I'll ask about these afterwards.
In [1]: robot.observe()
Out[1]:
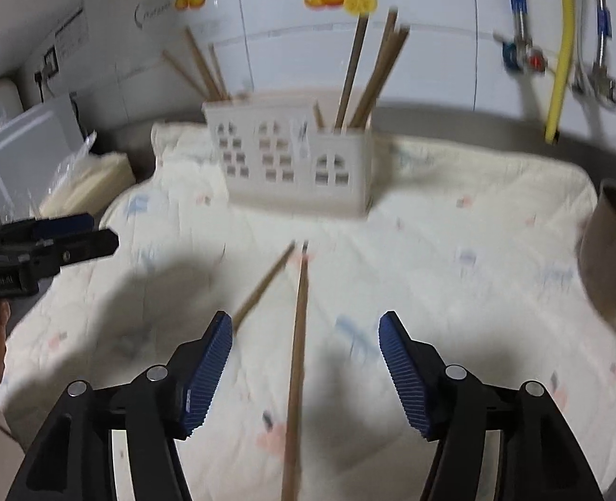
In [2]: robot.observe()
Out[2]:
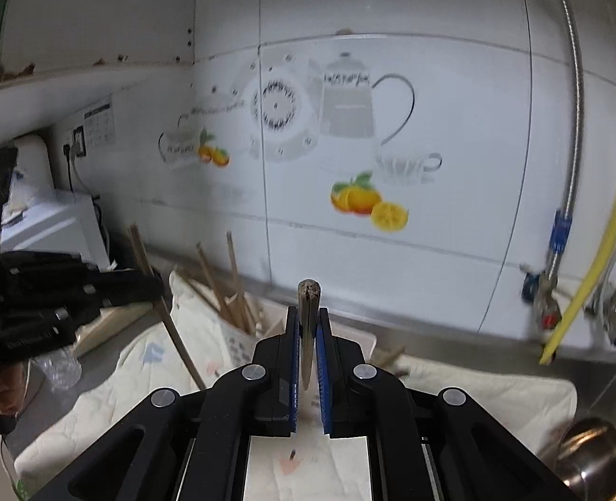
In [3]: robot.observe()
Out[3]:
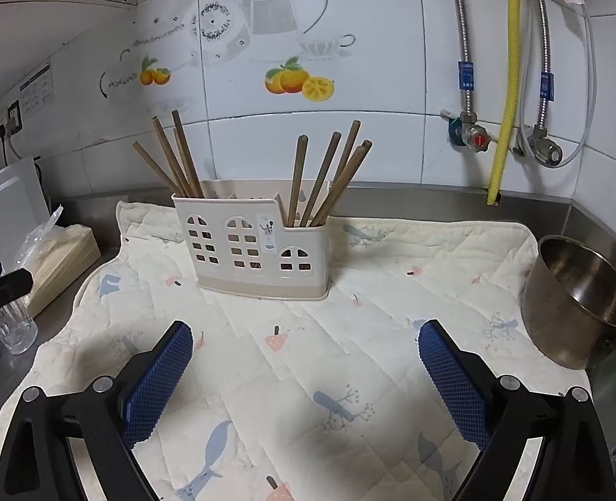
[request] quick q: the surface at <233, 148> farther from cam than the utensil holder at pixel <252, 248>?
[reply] yep
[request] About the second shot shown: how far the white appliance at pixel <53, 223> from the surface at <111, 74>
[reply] about 0.359 metres
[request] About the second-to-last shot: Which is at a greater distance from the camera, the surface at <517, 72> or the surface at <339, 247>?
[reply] the surface at <339, 247>
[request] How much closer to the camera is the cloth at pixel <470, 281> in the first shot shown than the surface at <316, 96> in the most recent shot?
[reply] 0.128 metres
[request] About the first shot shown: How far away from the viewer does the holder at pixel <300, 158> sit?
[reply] about 0.300 metres
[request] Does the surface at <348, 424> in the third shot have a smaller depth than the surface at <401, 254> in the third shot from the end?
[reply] yep
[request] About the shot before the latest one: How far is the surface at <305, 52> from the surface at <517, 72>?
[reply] about 0.247 metres
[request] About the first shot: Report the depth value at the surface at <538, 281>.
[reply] about 0.226 metres
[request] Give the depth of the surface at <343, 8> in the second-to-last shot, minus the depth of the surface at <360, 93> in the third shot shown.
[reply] -0.113 metres
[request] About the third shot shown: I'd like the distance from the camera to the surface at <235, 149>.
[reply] about 0.429 metres
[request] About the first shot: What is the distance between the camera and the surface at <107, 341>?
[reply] about 0.225 metres
